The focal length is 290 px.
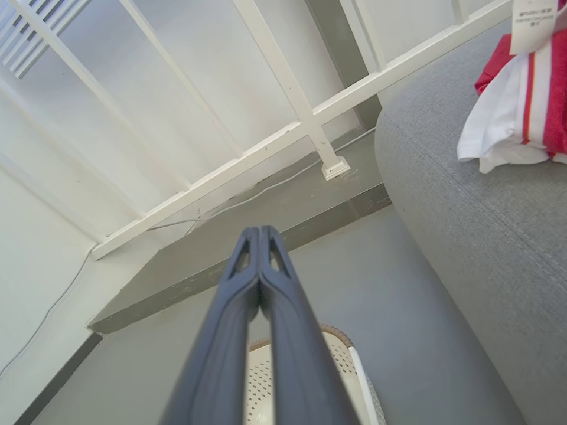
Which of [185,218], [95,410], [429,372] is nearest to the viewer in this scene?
[429,372]

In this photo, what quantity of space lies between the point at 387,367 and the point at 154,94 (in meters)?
0.94

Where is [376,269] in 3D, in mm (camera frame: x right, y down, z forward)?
(194, 121, 637)

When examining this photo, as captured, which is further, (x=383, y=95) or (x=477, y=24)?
(x=383, y=95)

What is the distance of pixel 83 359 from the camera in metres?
0.94

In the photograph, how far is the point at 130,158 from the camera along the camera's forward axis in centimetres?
97.2

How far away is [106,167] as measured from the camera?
3.027 feet

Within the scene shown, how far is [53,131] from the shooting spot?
2.320ft

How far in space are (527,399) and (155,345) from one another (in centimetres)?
84.4

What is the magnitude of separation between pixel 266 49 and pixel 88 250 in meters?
0.84

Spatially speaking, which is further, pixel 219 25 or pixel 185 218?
pixel 185 218

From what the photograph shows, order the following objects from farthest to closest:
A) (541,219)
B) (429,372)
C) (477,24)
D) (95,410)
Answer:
1. (95,410)
2. (477,24)
3. (429,372)
4. (541,219)

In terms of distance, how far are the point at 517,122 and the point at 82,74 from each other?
791mm

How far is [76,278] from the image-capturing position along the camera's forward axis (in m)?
0.89

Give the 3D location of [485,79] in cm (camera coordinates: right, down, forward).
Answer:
(17.2, -11.4, 26.3)

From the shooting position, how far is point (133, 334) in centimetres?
90.0

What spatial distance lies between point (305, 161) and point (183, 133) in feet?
1.39

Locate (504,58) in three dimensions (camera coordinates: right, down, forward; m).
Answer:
(0.177, -0.124, 0.245)

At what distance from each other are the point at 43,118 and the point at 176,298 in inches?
25.03

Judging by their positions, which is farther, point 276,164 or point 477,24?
point 276,164

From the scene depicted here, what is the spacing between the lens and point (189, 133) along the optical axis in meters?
0.97

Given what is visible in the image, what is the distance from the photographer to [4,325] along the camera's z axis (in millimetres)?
764

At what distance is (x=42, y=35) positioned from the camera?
559 mm
